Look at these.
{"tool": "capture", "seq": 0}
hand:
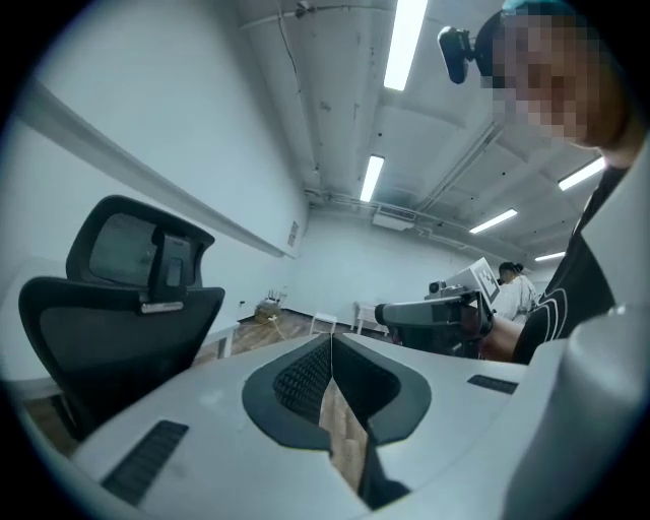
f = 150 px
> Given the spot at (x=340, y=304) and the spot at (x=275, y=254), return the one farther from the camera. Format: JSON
{"value": "spot at (x=340, y=304)"}
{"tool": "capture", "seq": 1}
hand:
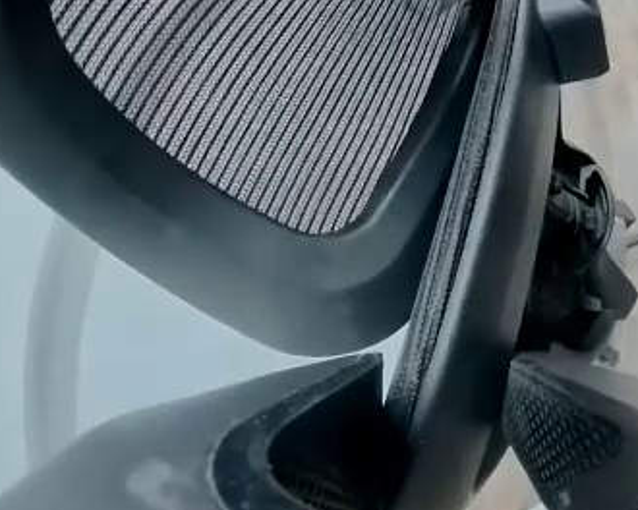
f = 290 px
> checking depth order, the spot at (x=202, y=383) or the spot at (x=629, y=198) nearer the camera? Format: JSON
{"value": "spot at (x=629, y=198)"}
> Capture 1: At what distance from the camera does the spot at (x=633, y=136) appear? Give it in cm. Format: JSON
{"value_cm": 56}
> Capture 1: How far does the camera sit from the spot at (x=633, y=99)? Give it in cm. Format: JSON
{"value_cm": 55}
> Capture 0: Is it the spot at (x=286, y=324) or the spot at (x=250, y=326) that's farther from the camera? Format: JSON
{"value": "spot at (x=286, y=324)"}
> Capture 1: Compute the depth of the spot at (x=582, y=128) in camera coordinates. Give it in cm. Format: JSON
{"value_cm": 76}
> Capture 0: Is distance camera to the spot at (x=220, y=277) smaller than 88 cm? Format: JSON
{"value": false}
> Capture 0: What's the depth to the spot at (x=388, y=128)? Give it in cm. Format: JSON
{"value_cm": 172}
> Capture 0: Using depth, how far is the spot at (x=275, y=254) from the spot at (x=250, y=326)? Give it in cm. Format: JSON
{"value_cm": 140}
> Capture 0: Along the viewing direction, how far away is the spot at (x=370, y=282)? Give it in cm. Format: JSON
{"value_cm": 370}
